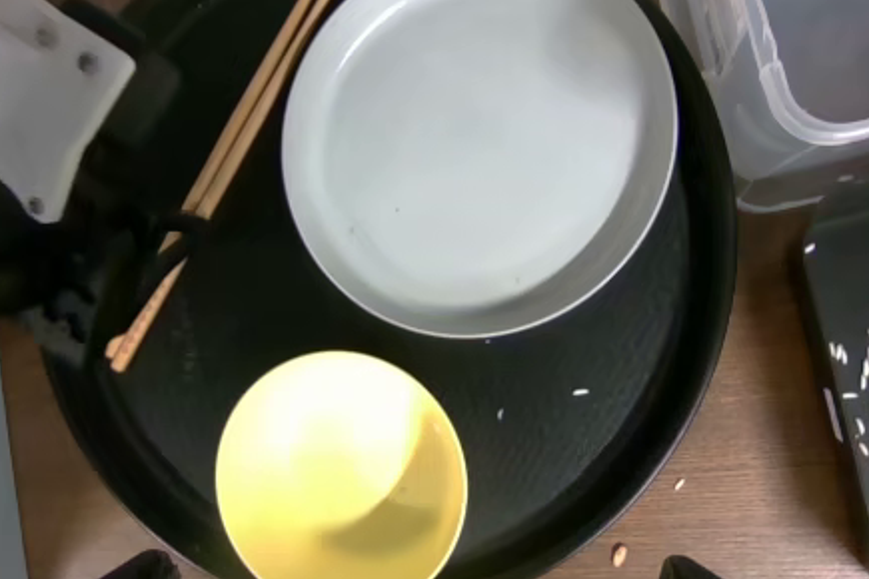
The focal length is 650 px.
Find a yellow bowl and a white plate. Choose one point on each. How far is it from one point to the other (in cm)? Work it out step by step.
Yellow bowl: pixel (342, 482), depth ≈ 32.8 cm
White plate: pixel (476, 154), depth ≈ 31.9 cm
Gap in the image plane ≈ 17.6 cm
Depth gap = 32.8 - 31.9 = 0.9 cm
Distance = sqrt(gap in the image plane^2 + depth gap^2) = sqrt(17.6^2 + 0.9^2) = 17.6 cm
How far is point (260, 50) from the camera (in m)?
0.348
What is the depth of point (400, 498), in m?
0.319
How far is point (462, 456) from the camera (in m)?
0.298
